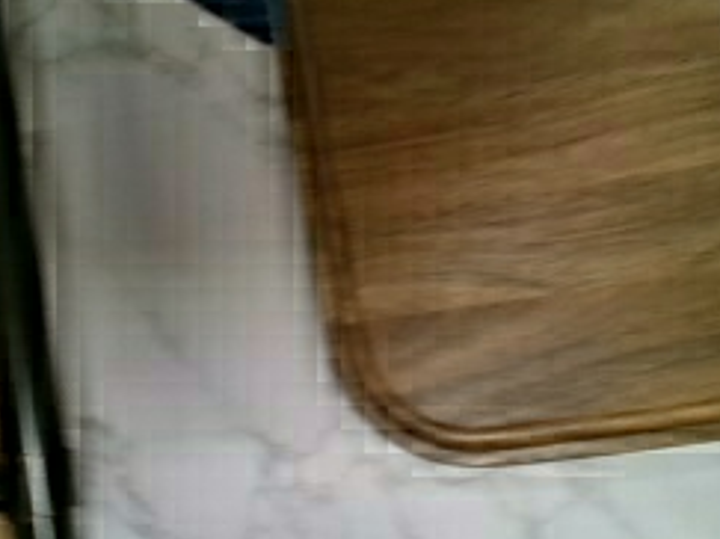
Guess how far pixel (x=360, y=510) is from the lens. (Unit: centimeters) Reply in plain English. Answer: Pixel (x=360, y=510) sits about 37.6 centimetres away.
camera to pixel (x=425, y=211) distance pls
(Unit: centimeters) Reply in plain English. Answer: Depth: 37.4 centimetres.
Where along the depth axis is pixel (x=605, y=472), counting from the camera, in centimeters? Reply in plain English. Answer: Maybe 37.5 centimetres.
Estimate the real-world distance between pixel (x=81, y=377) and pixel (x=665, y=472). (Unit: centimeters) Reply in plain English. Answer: My estimate is 24.4 centimetres.
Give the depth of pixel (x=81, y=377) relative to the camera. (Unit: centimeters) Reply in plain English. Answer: Around 38.4 centimetres.
